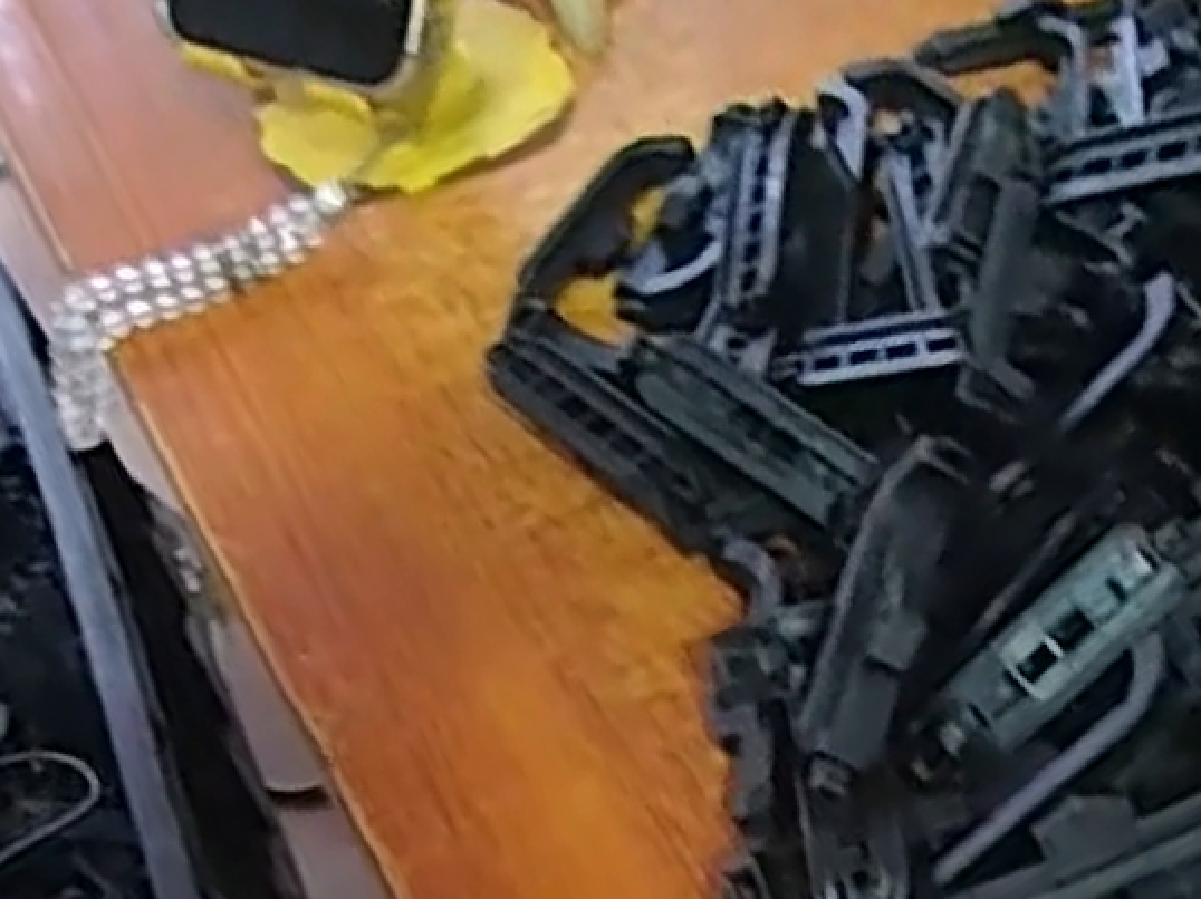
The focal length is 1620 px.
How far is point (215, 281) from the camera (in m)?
0.433
